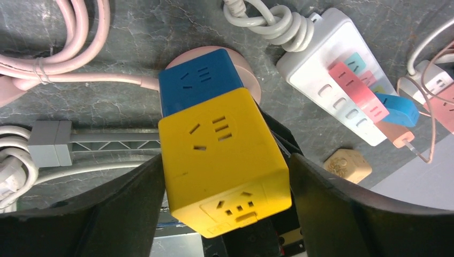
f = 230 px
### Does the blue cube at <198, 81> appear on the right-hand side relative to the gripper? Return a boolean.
False

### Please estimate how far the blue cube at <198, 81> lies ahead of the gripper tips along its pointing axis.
~5.0 cm

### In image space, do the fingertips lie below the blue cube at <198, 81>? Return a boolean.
True

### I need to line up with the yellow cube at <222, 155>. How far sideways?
Left: 0.2 cm

